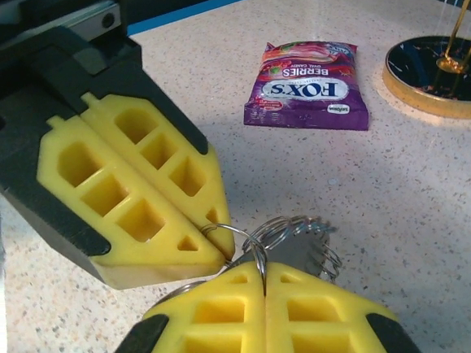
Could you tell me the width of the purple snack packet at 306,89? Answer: I'd say 120 mm.
